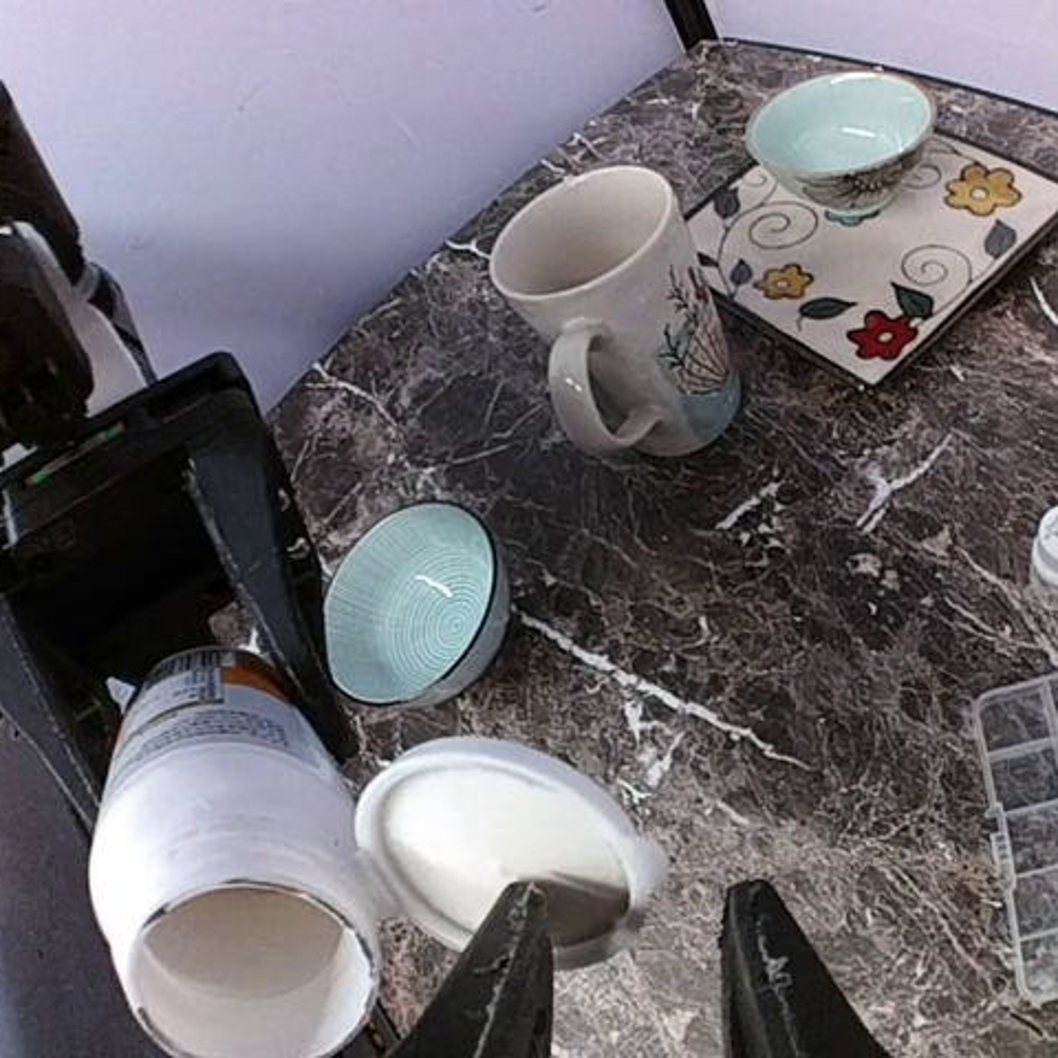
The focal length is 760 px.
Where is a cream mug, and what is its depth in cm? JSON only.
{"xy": [618, 336], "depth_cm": 32.4}
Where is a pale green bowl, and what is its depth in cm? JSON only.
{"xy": [843, 137], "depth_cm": 43.6}
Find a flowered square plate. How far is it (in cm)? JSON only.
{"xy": [862, 292], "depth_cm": 41.2}
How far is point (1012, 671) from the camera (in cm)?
29.3
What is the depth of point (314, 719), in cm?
14.6
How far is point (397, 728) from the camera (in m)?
0.399
